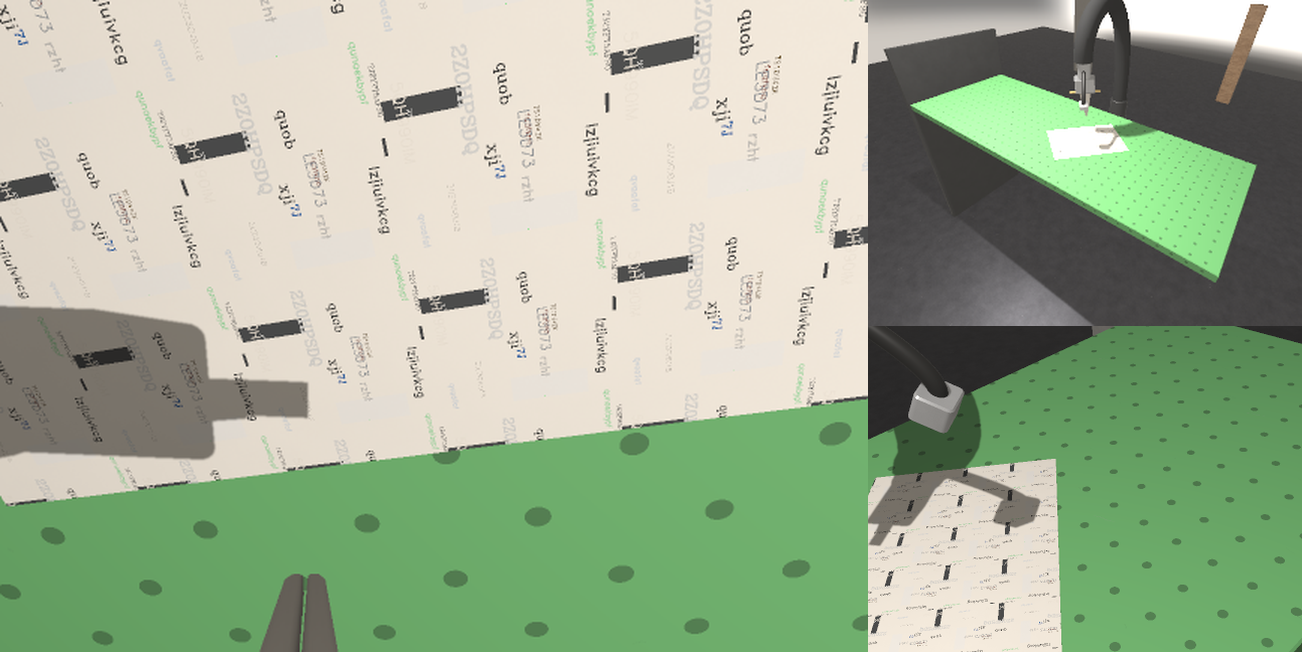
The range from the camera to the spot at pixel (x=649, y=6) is 149 millimeters.
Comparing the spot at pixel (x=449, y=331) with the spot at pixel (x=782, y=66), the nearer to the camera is the spot at pixel (x=782, y=66).
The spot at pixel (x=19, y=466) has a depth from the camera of 207 millimeters.
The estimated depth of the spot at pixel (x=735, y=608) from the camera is 245 millimeters.
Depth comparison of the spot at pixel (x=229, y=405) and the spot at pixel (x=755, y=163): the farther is the spot at pixel (x=229, y=405).
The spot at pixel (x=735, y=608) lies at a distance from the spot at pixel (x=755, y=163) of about 164 millimeters.
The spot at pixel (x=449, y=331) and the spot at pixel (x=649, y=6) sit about 92 millimeters from each other.
